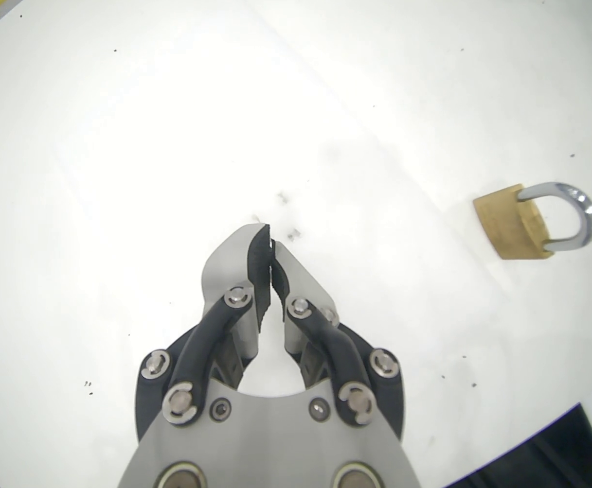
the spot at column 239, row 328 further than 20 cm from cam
no
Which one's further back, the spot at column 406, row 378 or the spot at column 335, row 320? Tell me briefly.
I think the spot at column 406, row 378.
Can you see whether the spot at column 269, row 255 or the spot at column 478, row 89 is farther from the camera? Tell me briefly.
That's the spot at column 478, row 89.
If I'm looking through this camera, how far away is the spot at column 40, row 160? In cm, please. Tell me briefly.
Estimated at 17.0 cm.
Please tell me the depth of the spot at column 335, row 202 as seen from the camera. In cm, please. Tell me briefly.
Roughly 16.3 cm.
